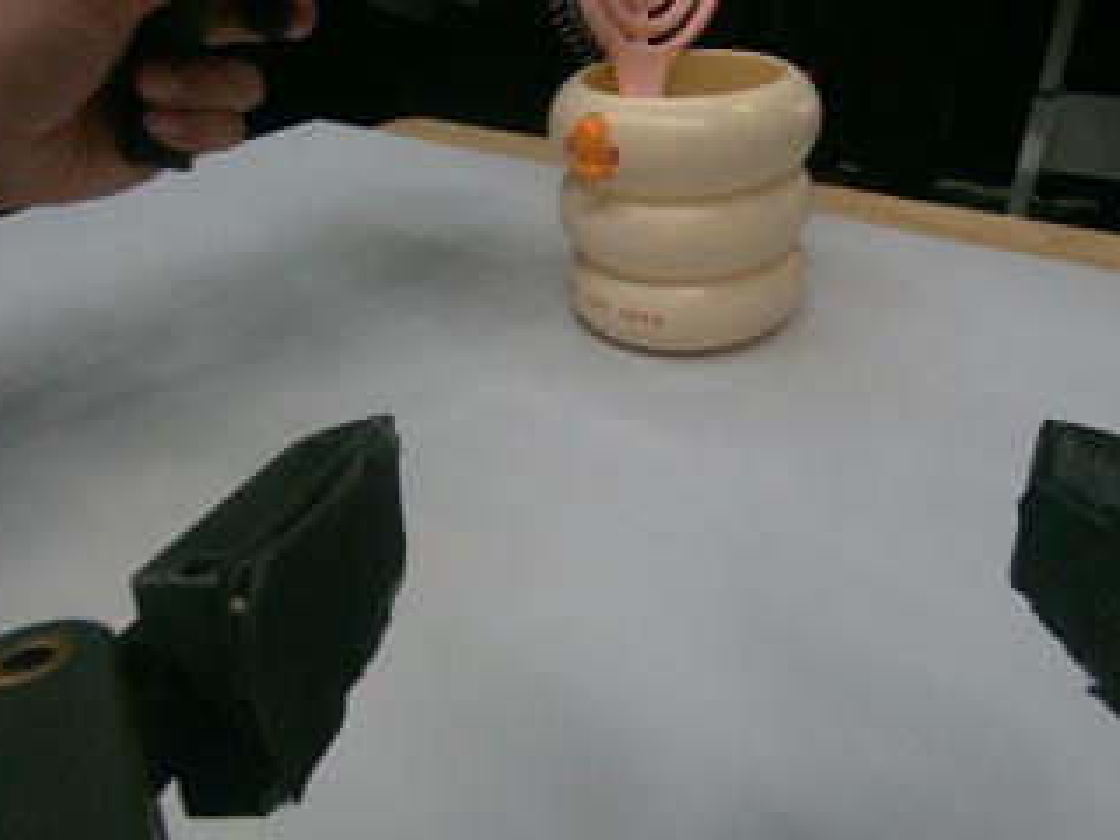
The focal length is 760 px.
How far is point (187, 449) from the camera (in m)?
0.276
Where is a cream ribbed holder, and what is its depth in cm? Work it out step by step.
Position in the image: (687, 183)
Edge pixels: (561, 217), (811, 186)
Apparent size = √((811 - 561)² + (217 - 186)²) = 252 px
Physical size ≈ 9.6 cm
Distance = focal length × physical size / apparent size = 760 × 9.6 / 252 = 29.0 cm
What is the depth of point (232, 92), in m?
0.281
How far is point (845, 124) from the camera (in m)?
1.772
